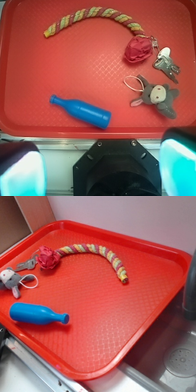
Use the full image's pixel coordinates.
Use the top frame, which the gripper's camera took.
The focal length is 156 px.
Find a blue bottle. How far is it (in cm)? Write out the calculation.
Pixel: (82, 111)
Opposite edges: (50, 98), (109, 121)
Span in the image = sqrt((109 - 50)^2 + (121 - 98)^2) = 63 px
True span: about 11.2 cm
Distance from the camera = focal length * true span / span in the image = 156 * 11.2 / 63 = 27.7 cm
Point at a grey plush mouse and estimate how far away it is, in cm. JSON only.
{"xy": [158, 95], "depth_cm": 25.8}
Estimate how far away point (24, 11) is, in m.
0.31
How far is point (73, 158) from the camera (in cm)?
28.1
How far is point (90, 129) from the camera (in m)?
0.28
